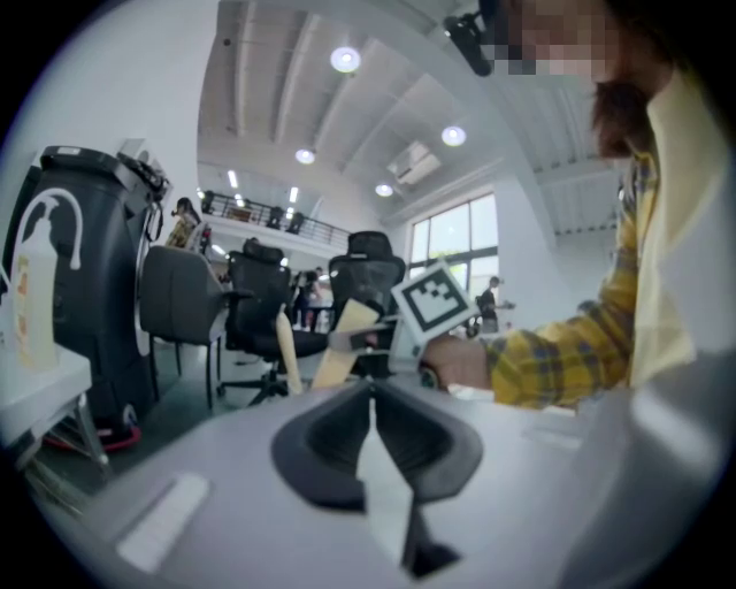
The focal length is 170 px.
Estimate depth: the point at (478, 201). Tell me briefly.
Looks like 14 ft.
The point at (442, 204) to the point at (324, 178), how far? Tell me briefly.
13 ft or so.
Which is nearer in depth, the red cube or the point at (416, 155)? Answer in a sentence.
No red cube in view, so I can't say.
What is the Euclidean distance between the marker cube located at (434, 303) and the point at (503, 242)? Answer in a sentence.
I'd say 14 ft.
